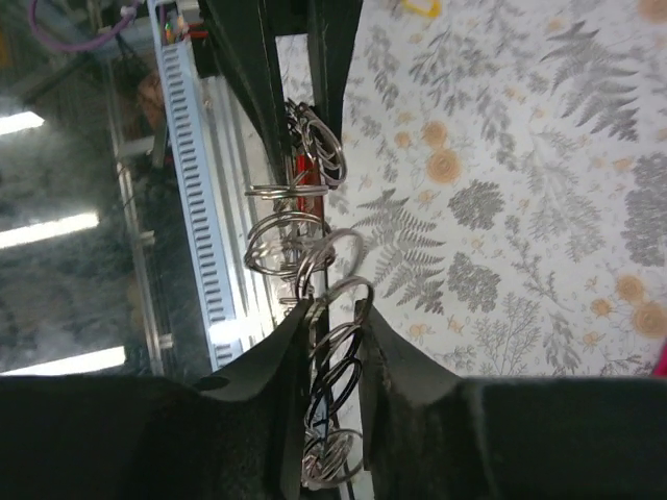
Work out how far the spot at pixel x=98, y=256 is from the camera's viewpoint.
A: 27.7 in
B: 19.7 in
B
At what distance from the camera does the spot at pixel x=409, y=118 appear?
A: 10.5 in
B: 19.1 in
B
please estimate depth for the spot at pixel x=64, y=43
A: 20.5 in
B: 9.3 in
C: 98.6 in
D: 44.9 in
A
